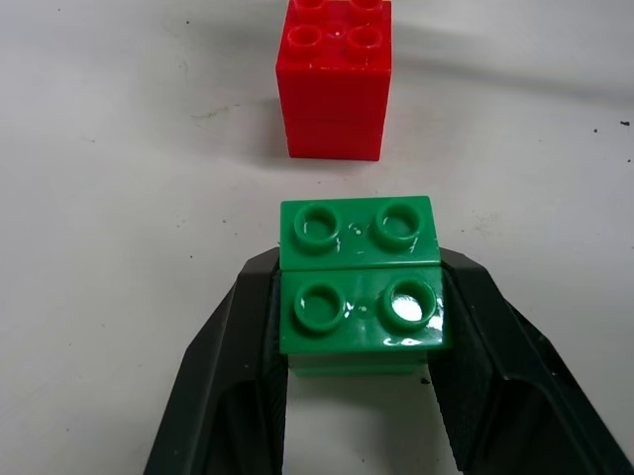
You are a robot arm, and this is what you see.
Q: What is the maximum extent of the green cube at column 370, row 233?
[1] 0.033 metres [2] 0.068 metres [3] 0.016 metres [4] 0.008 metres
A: [1]
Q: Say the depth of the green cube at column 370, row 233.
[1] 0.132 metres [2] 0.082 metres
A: [2]
